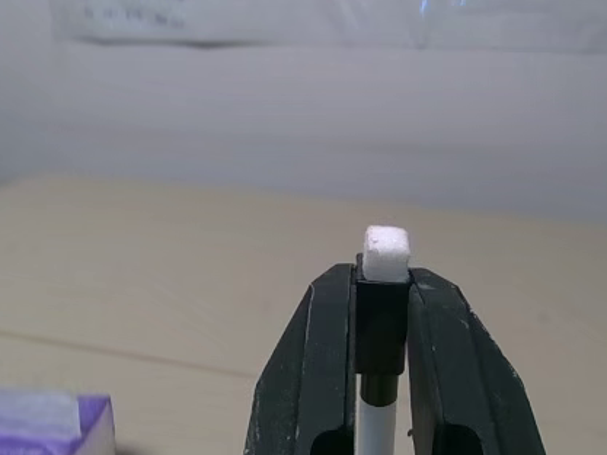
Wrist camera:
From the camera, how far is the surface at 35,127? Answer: approx. 5.0ft
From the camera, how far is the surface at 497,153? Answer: approx. 4.1ft
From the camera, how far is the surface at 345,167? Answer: approx. 4.4ft
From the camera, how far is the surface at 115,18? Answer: approx. 4.6ft
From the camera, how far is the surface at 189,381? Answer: approx. 1.6ft
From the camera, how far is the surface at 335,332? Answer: approx. 0.3ft
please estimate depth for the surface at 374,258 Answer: approx. 0.4ft
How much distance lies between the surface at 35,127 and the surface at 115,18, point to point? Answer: approx. 1.3ft
